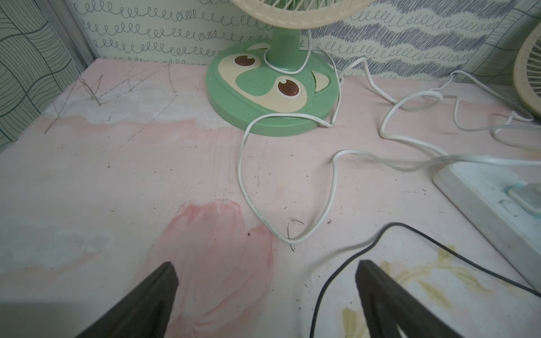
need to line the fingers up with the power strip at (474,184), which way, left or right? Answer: It's right for the power strip at (474,184).
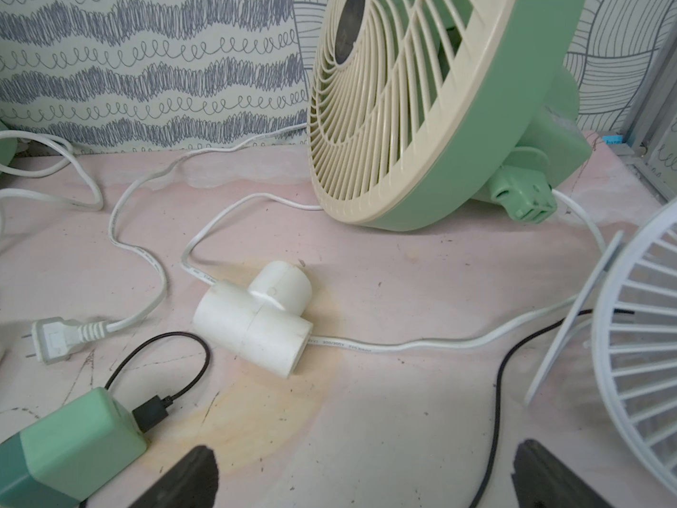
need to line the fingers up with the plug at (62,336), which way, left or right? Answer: It's left for the plug at (62,336).
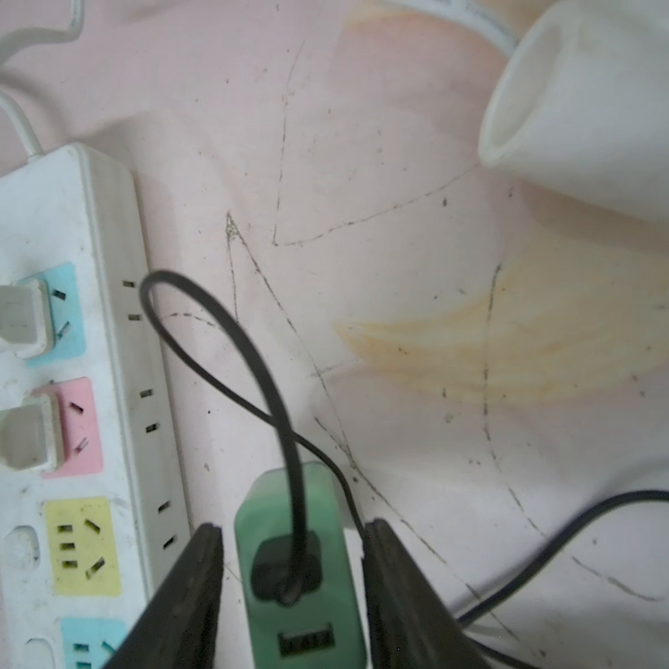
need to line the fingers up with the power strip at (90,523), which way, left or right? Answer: It's left for the power strip at (90,523).
